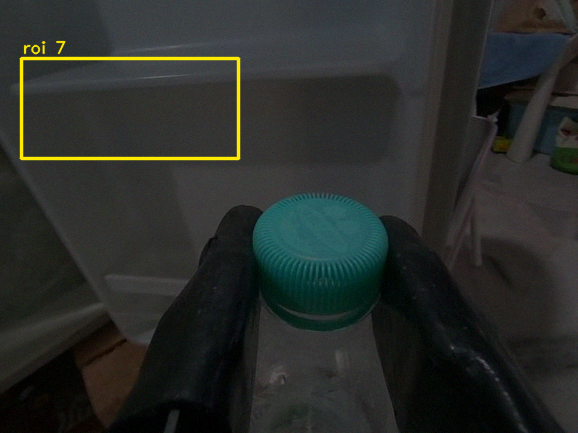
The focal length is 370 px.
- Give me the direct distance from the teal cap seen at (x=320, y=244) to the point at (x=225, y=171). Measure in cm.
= 33.4
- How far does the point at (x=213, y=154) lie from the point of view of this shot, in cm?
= 38.6
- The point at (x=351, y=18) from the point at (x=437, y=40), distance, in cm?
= 7.6
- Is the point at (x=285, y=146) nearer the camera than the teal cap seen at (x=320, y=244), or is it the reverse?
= teal cap seen at (x=320, y=244)
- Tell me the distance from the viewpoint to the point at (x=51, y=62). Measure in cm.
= 33.8
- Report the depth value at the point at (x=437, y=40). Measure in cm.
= 23.0
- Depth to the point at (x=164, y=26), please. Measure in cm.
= 31.1
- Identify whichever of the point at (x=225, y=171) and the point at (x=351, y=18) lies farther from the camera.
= point at (x=225, y=171)
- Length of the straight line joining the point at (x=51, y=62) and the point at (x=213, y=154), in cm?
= 17.1
